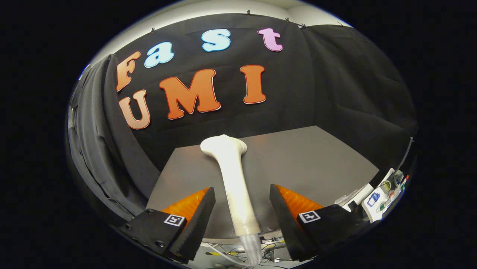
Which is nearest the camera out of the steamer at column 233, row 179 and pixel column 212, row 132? steamer at column 233, row 179
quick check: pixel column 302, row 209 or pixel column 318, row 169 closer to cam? pixel column 302, row 209
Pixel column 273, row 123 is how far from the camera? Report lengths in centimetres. 102.4
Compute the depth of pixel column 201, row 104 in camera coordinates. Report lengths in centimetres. 70.1
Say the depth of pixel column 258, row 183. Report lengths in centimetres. 20.7
